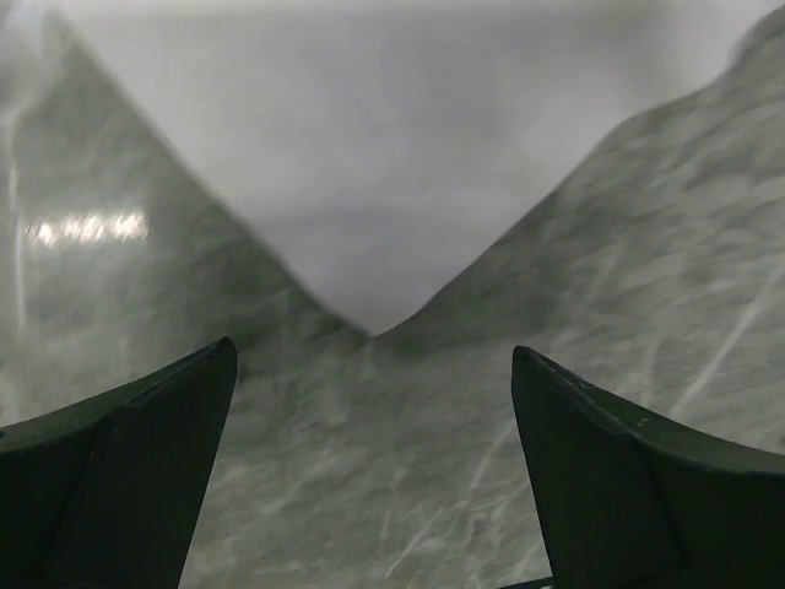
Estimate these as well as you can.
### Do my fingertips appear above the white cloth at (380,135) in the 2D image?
No

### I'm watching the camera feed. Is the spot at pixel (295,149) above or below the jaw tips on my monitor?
Above

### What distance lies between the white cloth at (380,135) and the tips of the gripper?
Approximately 6.5 cm

